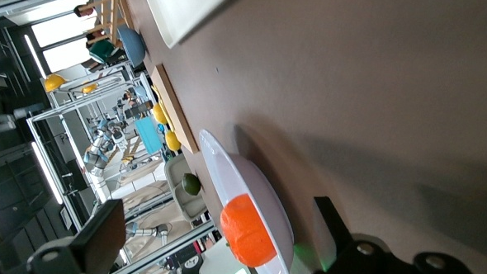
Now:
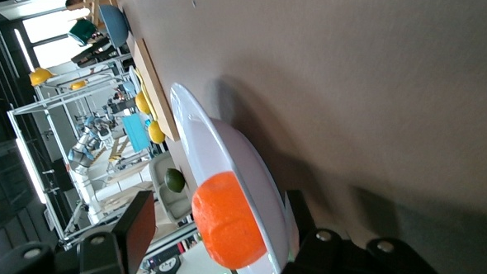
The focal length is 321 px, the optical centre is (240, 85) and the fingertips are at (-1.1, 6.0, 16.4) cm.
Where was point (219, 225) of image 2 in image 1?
[242, 236]
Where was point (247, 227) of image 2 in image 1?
[262, 237]
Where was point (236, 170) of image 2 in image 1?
[251, 195]
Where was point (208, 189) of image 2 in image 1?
[232, 209]
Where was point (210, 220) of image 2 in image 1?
[235, 232]
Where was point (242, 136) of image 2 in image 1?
[254, 166]
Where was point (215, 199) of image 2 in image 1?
[238, 216]
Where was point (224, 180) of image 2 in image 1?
[244, 202]
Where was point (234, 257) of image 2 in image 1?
[253, 258]
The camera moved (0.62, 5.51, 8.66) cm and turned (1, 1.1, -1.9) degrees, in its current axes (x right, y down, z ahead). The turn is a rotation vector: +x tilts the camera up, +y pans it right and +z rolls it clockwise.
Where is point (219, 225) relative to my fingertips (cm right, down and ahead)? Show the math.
In image 1: (242, 236)
Lens distortion: small
Without the rotation = (242, 236) rotated by (-1, -1.1, 1.9) degrees = (231, 243)
Parallax in y = 243 − 225 = 18 px
Pixels from centre = 243 − 85 = 158 px
Depth = (focal length × move down − pixels from centre × move ahead) / parallax = (321 × 5.51 − 158 × 8.66) / 18 = (1768.71 − 1368.28) / 18 = 400.43 / 18 = 22.2 cm
Right of the camera = (x − centre x) × depth / focal length = (219 − 240) × 22.2 / 321 = -1.5 cm
Down from the camera = (y − centre y) × depth / focal length = (225 − 85) × 22.2 / 321 = 9.7 cm
From the fingertips = (right, down, depth) − fingertips = (-1.5, 9.7, 22.2) − (-1.1, 6.0, 16.4) = (-0.4, 3.7, 5.8) cm
If I closed now, would that point be between the fingertips? no
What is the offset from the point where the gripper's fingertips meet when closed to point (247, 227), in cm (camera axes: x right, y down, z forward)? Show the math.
In image 1: (262, 237)
Lens distortion: small
Without the rotation = (262, 237) rotated by (-1, -1.1, 1.9) degrees = (251, 244)
Parallax in y = 244 − 227 = 17 px
Pixels from centre = 244 − 85 = 159 px
Depth = (focal length × move down − pixels from centre × move ahead) / parallax = (321 × 5.51 − 159 × 8.66) / 17 = (1768.71 − 1376.94) / 17 = 391.77 / 17 = 23.0 cm
Right of the camera = (x − centre x) × depth / focal length = (247 − 240) × 23.0 / 321 = 0.5 cm
Down from the camera = (y − centre y) × depth / focal length = (227 − 85) × 23.0 / 321 = 10.2 cm
From the fingertips = (right, down, depth) − fingertips = (0.5, 10.2, 23.0) − (-1.1, 6.0, 16.4) = (1.6, 4.2, 6.6) cm
If I closed now, would that point be between the fingertips? no
